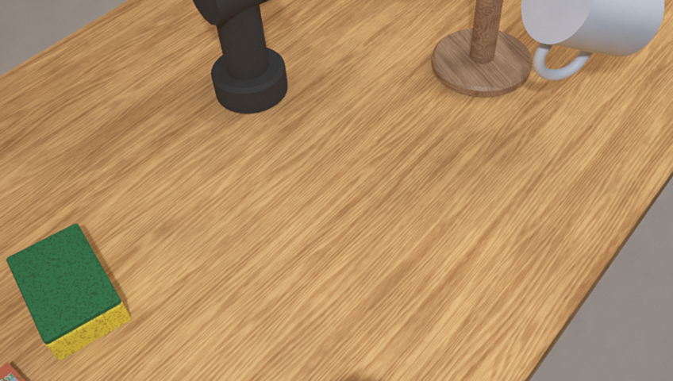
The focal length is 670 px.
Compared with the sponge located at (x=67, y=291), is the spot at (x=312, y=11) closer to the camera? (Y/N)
N.

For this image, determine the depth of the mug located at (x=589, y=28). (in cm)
About 52.2 centimetres.

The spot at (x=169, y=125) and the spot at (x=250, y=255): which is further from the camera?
The spot at (x=169, y=125).

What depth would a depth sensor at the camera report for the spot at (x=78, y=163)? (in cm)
About 66.3 centimetres.

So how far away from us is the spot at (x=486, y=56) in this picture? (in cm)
About 69.9 centimetres.

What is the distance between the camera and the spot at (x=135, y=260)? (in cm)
About 58.2 centimetres.

